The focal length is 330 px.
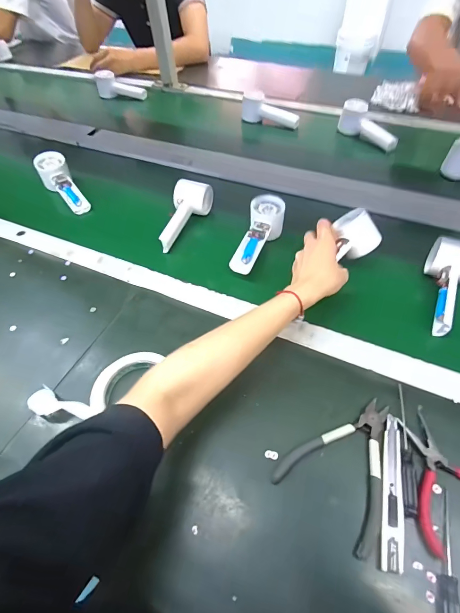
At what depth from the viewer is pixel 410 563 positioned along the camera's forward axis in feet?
0.970

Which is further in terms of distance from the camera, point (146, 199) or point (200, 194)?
point (146, 199)

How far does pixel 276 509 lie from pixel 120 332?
29.8 cm

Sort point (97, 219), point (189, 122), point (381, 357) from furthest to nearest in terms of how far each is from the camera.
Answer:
point (189, 122), point (97, 219), point (381, 357)

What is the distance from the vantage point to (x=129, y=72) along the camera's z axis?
1.052m

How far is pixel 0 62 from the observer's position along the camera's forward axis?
1.180 m

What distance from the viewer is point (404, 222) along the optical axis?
61.0 centimetres

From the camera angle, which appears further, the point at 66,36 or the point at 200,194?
the point at 66,36

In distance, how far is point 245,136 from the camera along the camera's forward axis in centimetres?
89.2

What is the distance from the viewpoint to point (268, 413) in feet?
1.259

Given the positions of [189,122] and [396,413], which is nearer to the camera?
[396,413]

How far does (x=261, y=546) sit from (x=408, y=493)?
15.2cm

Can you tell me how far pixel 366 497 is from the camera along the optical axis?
324 millimetres

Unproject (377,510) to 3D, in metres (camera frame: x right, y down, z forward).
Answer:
(0.142, 0.196, 0.316)

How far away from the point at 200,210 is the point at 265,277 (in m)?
0.172

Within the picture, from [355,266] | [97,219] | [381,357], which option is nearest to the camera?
[381,357]

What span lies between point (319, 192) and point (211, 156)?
0.253 m

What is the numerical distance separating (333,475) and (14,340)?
17.41 inches

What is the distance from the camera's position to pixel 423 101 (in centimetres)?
69.5

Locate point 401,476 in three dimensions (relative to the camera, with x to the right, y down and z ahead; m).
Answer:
(0.173, 0.172, 0.331)

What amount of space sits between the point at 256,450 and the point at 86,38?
4.880 ft

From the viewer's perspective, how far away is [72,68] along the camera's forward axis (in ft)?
4.028

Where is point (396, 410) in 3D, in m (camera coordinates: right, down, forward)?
(0.191, 0.118, 0.374)
